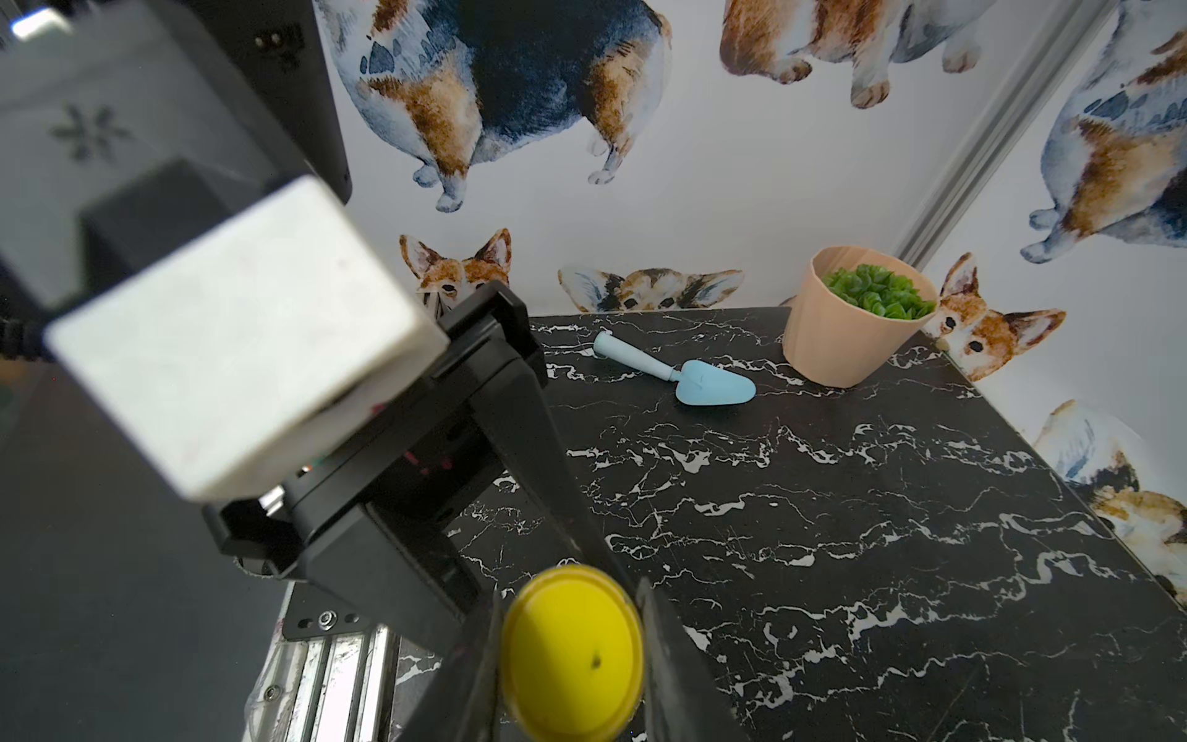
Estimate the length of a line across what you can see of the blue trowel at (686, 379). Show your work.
True span ≈ 19.0 cm
Edge pixels: (595, 352), (749, 399)
Span in pixels = √((749 - 595)² + (399 - 352)²) = 161 px
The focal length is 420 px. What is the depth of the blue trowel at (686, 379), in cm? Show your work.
Depth = focal length × true span / span in pixels = 420 × 19.0 / 161 = 49.6 cm
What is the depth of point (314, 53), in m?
0.10
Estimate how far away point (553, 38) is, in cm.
40.8
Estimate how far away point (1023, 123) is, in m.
0.49
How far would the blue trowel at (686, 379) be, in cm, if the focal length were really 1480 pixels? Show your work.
Depth = focal length × true span / span in pixels = 1480 × 19.0 / 161 = 174.7 cm
